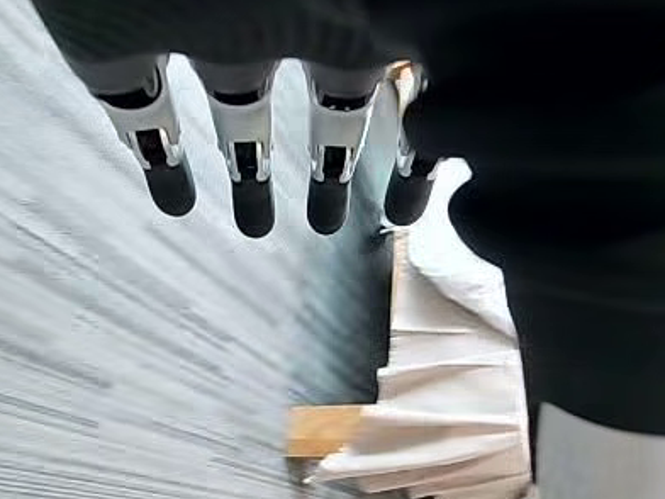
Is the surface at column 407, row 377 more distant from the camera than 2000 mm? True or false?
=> False.
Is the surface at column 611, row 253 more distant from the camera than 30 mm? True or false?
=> True.
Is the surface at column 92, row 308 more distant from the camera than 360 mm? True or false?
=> True.
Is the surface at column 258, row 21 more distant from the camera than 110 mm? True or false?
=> False.
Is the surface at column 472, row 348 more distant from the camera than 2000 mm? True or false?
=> False.
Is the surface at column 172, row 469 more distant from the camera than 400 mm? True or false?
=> True.
